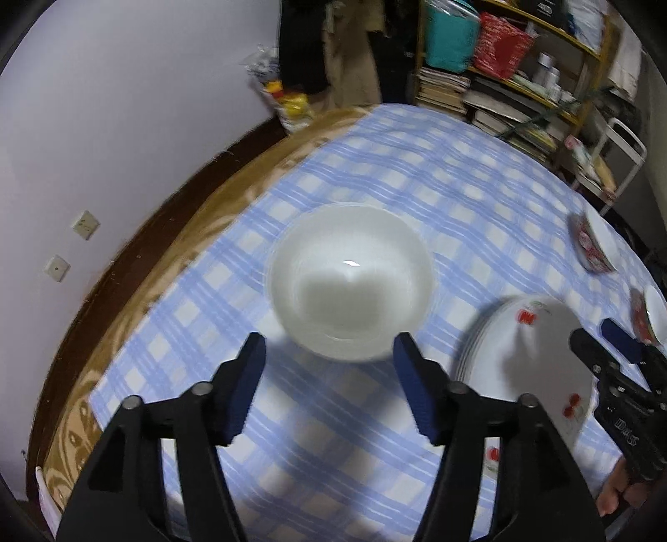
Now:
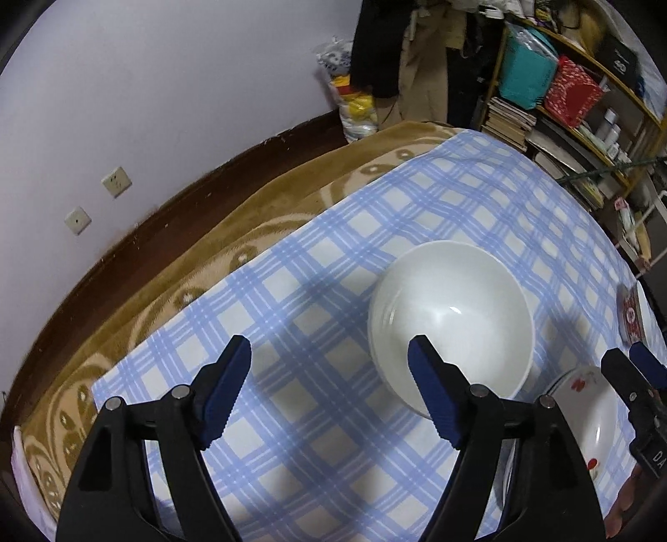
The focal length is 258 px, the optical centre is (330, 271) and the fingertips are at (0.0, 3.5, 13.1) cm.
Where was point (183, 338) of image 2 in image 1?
[151, 337]
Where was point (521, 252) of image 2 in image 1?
[436, 202]
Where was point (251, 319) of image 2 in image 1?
[198, 309]
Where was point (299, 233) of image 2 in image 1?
[228, 231]
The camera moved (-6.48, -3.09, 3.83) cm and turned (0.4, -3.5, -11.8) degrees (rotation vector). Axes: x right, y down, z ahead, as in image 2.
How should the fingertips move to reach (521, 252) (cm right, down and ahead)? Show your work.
Match in image 1: (436, 202)
Lens distortion: too large to triangulate
Estimated depth ≈ 24.7 cm
Right of the camera ≈ 23.0 cm
Down from the camera ≈ -2.3 cm
Offset = (right, down, depth) - fingertips = (23.0, -2.3, 24.7) - (0.0, 3.5, 13.1) = (23.0, -5.8, 11.6) cm
Between the fingers? no
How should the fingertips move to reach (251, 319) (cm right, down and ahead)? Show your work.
Match in image 1: (198, 309)
Lens distortion: too large to triangulate
Estimated depth ≈ 23.5 cm
Right of the camera ≈ -7.5 cm
Down from the camera ≈ 4.5 cm
Offset = (right, down, depth) - fingertips = (-7.5, 4.5, 23.5) - (0.0, 3.5, 13.1) = (-7.5, 1.0, 10.4) cm
Between the fingers? no
